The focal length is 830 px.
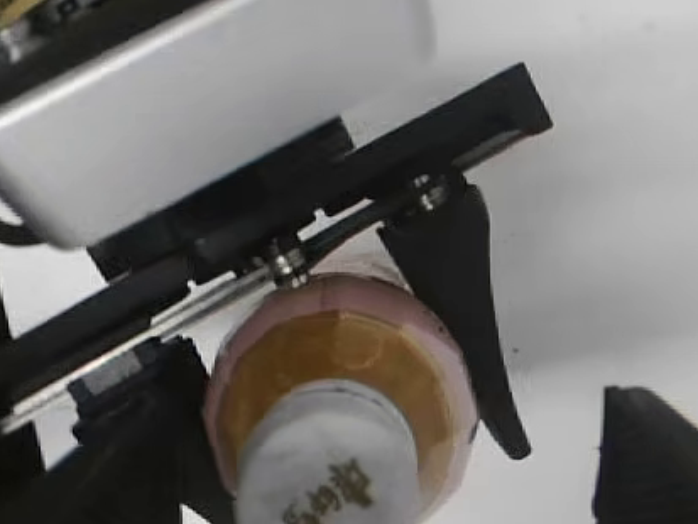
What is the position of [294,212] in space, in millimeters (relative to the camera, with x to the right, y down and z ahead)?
(-12, -11, 183)

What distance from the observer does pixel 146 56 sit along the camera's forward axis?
0.395 feet

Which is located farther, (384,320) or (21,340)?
(21,340)

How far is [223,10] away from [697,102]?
279 millimetres

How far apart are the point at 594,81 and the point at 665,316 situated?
10.4 cm

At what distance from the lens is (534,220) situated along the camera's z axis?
34.7cm

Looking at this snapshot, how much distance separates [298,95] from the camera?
127 millimetres

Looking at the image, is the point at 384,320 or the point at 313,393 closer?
the point at 313,393

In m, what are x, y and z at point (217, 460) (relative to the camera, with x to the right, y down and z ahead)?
(-0.031, 0.047, 0.196)

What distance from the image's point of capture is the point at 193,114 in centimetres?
12.5

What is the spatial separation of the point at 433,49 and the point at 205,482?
0.12 meters

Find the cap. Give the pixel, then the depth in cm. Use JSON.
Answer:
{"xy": [327, 499], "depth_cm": 13.5}

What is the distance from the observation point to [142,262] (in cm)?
19.0

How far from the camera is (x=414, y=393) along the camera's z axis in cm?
17.7

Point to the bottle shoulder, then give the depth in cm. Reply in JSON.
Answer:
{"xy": [347, 354], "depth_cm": 17.6}

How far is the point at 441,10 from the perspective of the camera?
0.35 m

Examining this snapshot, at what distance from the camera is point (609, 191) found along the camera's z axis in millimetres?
346

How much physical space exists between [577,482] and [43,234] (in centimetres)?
27.8

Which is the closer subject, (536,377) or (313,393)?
(313,393)
